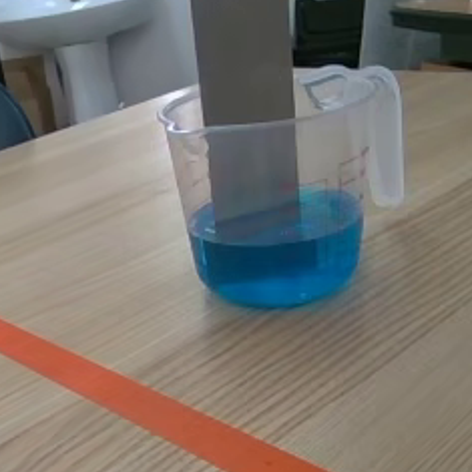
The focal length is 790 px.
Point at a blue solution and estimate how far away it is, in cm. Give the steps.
Location: (290, 258)
Edge pixels: (195, 263), (361, 239)
Size in pixels = √((361 - 195)² + (263 - 239)²) = 168 px
Actual size ≈ 7.3 cm
Distance = focal length · actual size / size in pixels = 790 · 7.3 / 168 = 34.3 cm
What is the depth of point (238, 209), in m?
0.325
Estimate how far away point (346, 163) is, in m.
0.319
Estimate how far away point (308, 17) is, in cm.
240.1
